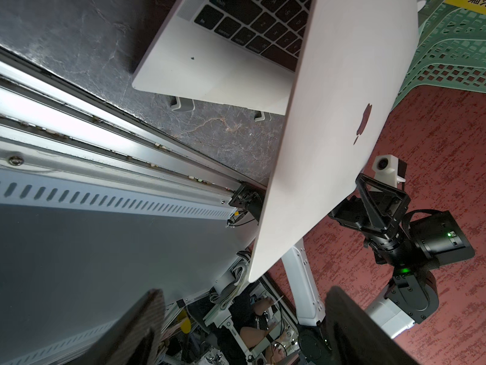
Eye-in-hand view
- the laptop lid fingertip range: 5.8 inches.
